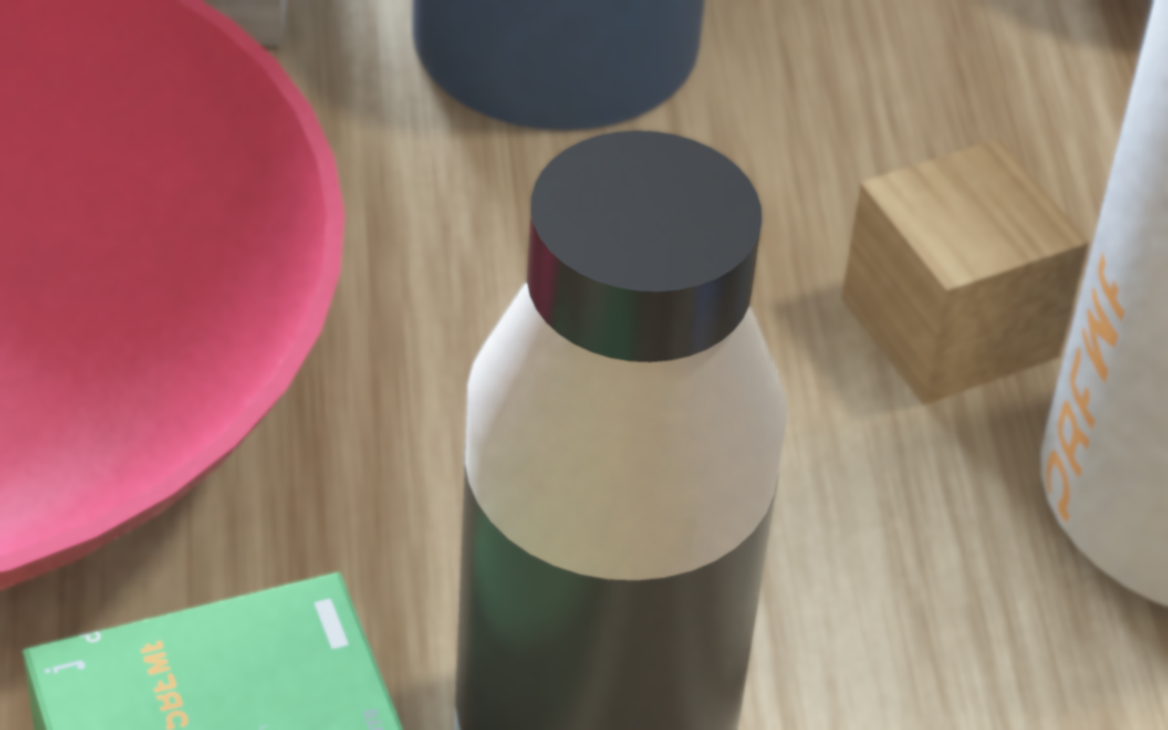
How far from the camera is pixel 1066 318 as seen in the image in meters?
0.526

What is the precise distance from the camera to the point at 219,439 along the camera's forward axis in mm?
460

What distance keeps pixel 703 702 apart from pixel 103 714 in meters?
0.087

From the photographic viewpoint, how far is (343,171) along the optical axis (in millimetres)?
557

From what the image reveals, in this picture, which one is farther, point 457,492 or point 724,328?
point 457,492

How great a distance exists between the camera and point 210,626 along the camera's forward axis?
1.447ft

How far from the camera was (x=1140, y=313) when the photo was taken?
0.455m

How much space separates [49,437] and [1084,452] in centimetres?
17.4

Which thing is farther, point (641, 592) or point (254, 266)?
point (254, 266)

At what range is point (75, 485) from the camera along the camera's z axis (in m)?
0.493

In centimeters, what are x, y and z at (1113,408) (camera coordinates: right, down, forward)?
(8.4, 0.7, 47.1)

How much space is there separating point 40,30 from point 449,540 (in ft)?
0.420

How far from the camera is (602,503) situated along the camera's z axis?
1.284ft

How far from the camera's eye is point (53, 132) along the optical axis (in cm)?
54.2

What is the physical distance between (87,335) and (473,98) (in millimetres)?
94

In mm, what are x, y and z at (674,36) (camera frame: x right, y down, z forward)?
(17, -63, 563)

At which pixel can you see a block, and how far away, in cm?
(963, 270), 50.6 cm

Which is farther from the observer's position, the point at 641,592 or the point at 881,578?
the point at 881,578
